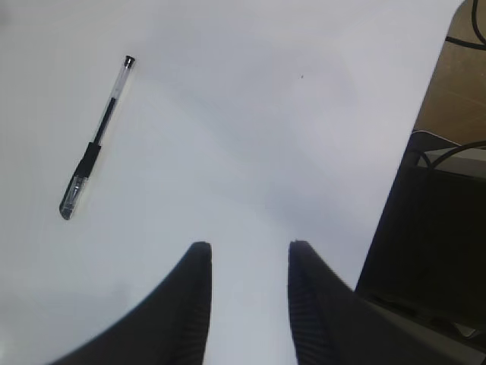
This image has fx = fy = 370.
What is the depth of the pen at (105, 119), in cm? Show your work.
Real size ≈ 15.0 cm
Endpoints: (62, 217), (133, 58)
Size in pixels = sqrt((133 - 62)^2 + (217 - 58)^2) = 174 px
Distance from the camera = focal length * real size / size in pixels = 370 * 15.0 / 174 = 31.9 cm
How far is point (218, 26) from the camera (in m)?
0.334
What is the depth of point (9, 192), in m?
0.329
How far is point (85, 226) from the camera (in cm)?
32.1
